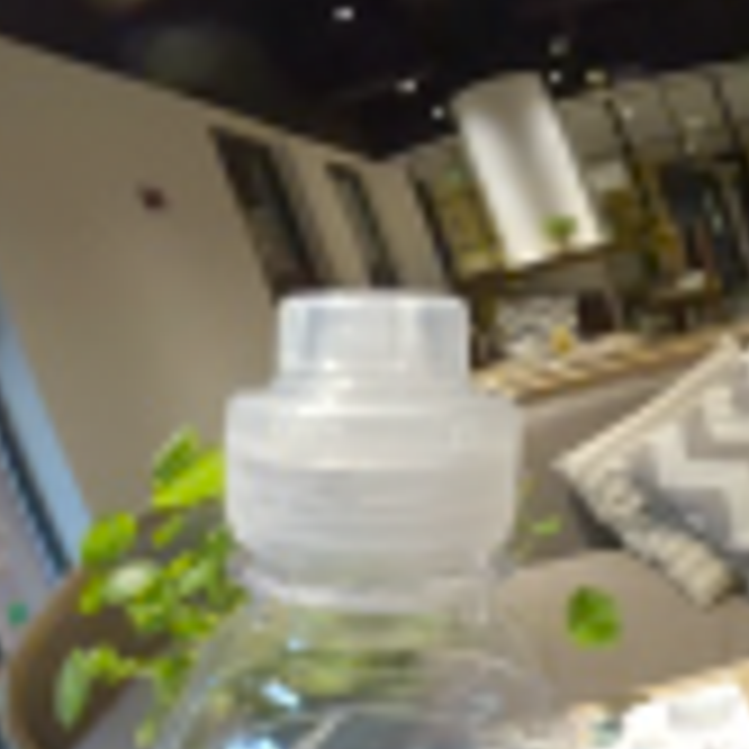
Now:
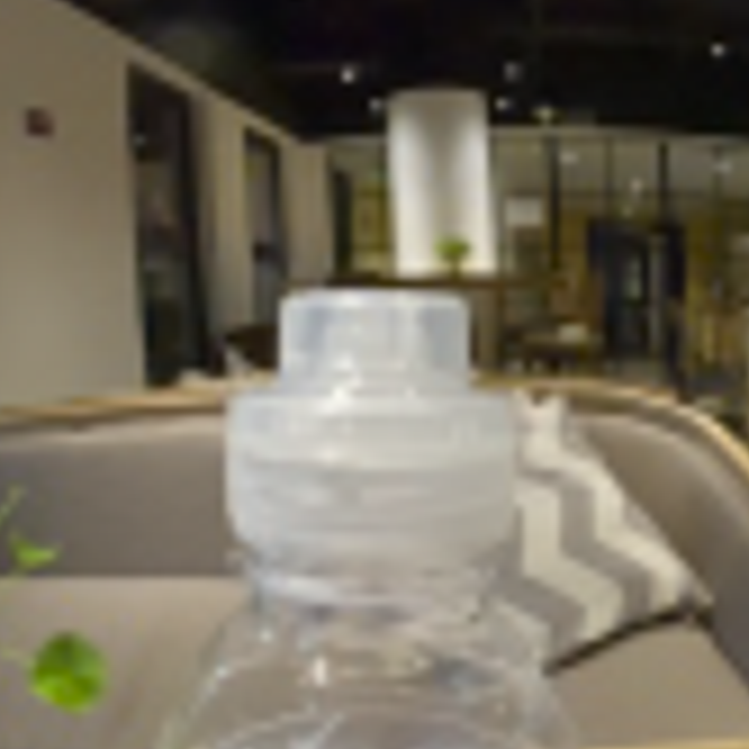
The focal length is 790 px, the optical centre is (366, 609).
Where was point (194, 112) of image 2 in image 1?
[276, 158]
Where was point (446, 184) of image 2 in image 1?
[532, 168]
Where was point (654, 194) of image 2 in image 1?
[718, 129]
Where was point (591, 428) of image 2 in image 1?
out of view
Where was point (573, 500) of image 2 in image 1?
out of view
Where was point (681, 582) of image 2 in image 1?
out of view
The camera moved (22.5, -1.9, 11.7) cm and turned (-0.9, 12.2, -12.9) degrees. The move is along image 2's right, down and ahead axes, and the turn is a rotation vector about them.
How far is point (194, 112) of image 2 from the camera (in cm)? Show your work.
Match in image 1: (276, 158)
Lens distortion: too large to triangulate
Depth by eye ≈ 382.9 cm
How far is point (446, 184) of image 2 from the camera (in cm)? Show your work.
Match in image 1: (532, 168)
Lens distortion: too large to triangulate
Depth by eye ≈ 456.4 cm
